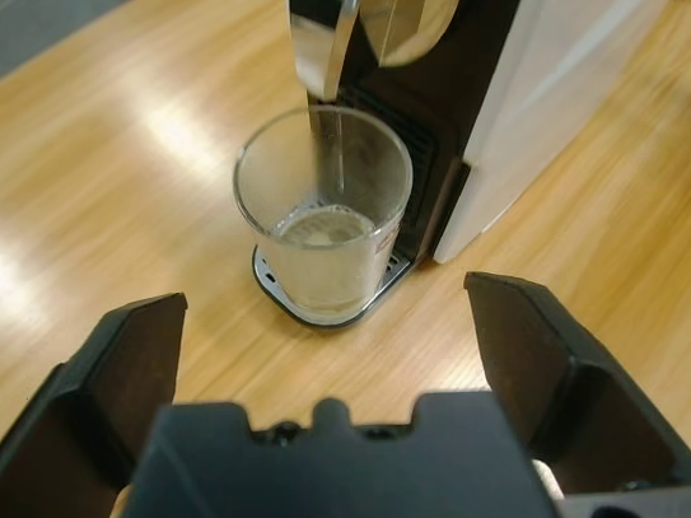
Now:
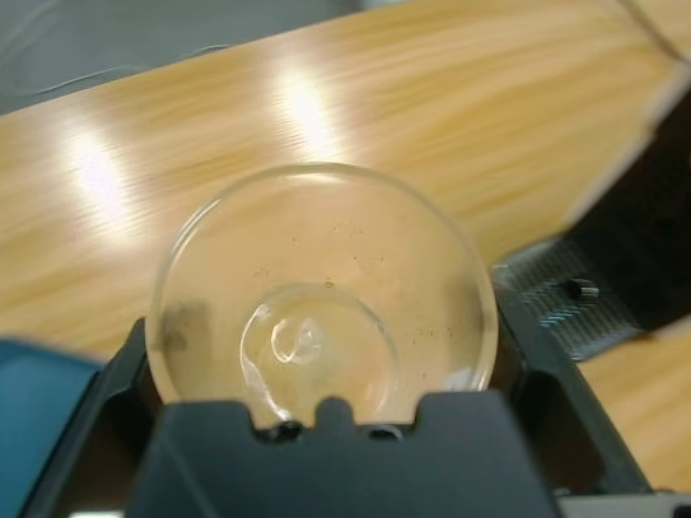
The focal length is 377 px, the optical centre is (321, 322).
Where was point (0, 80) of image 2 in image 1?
out of view
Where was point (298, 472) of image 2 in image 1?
on the gripper
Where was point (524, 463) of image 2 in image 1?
on the gripper
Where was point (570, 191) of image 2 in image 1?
hidden
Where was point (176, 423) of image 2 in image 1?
on the gripper
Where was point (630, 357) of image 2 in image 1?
[420, 290]
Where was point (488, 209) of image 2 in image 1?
hidden
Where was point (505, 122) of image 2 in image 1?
[247, 93]
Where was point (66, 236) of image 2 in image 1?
out of view
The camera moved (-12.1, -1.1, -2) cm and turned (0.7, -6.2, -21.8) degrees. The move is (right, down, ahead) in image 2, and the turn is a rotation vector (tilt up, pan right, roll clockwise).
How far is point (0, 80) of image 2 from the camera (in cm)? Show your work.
Match in image 1: out of view, so can't triangulate
Depth by eye ~ 141.0 cm
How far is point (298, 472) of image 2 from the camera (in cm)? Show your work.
Match in image 1: it moves with the camera, so can't triangulate
Depth by eye ~ 5.0 cm
